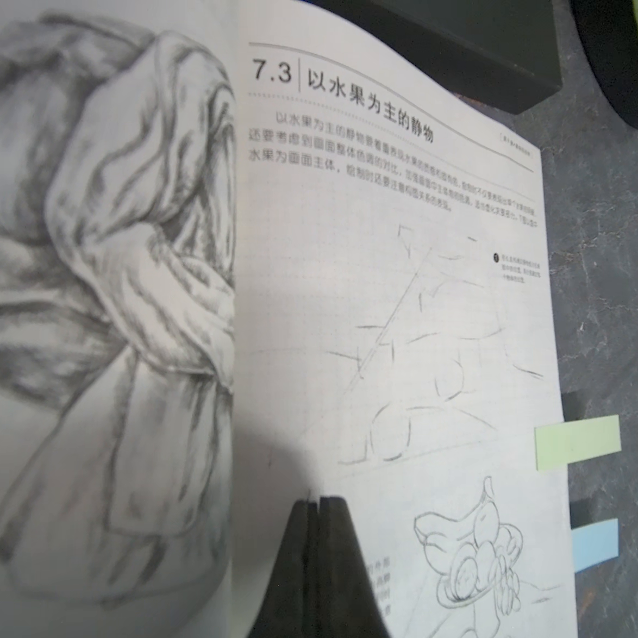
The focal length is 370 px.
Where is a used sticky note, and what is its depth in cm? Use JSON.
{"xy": [597, 546], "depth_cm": 21.1}
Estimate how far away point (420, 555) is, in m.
0.13
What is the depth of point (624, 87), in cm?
26.9
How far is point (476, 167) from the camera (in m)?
0.17
